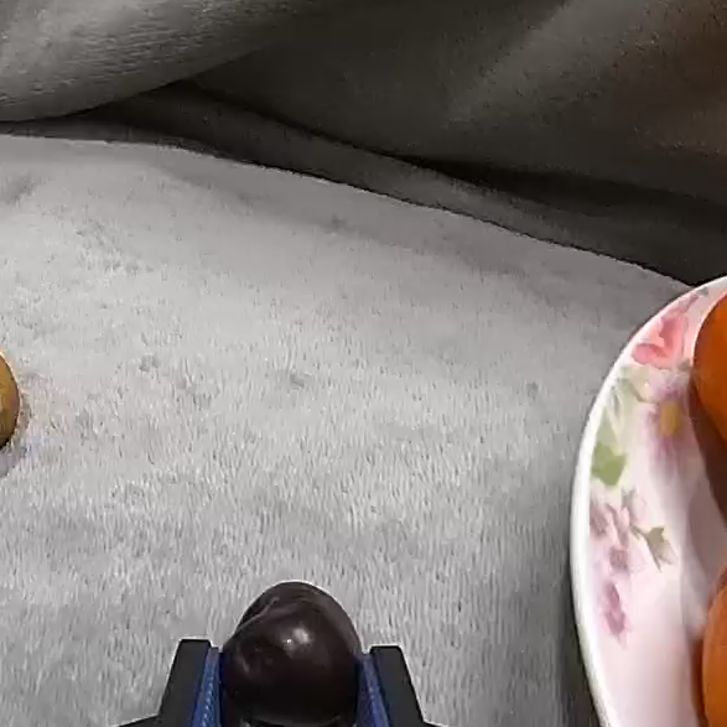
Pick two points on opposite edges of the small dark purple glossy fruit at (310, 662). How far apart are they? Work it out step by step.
Actual span ≈ 2.2 cm
Endpoints: (221, 662), (361, 662)
Apparent span = 361 - 221 = 140 px
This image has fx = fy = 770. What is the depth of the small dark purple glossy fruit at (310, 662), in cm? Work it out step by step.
Depth = focal length * actual span / apparent span = 770 * 2.2 / 140 = 12.1 cm
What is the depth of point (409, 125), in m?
0.210
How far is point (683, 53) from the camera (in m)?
0.143
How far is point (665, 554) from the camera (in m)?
0.118
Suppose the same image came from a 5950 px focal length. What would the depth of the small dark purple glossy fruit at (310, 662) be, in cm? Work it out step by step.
Depth = focal length * actual span / apparent span = 5950 * 2.2 / 140 = 93.5 cm
